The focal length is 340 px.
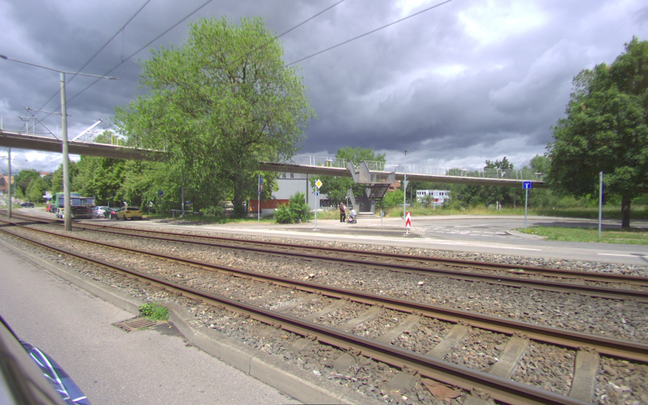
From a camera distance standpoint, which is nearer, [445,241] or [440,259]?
[440,259]

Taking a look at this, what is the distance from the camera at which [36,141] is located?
1076 inches

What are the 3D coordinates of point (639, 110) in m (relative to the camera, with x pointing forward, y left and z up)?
(17.79, -16.95, 4.67)

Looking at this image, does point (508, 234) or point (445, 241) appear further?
point (508, 234)

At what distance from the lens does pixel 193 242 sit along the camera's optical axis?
42.4ft

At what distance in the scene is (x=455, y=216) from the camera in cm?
3422

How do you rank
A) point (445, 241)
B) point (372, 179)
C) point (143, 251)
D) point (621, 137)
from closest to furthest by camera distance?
1. point (143, 251)
2. point (445, 241)
3. point (621, 137)
4. point (372, 179)

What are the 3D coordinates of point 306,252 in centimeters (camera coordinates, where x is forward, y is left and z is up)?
(1069, 39, -157)

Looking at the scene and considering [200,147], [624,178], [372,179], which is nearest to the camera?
[624,178]

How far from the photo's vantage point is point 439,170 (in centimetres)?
4301

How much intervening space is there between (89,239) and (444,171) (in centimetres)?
3875

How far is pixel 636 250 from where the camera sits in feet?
35.2

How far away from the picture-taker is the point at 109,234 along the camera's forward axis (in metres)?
19.1

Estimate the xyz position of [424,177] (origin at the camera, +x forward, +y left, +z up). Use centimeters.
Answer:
(3929, -1230, 268)

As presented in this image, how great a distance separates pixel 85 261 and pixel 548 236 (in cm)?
2114

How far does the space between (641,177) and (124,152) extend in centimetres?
3859

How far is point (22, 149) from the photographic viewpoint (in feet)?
94.1

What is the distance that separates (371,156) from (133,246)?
185 ft

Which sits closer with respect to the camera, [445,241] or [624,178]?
[445,241]

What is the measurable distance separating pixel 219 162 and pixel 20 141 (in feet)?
53.6

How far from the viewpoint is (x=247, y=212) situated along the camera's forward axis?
32.8 meters

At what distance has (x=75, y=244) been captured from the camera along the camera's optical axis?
14.7 metres

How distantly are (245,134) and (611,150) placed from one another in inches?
1040
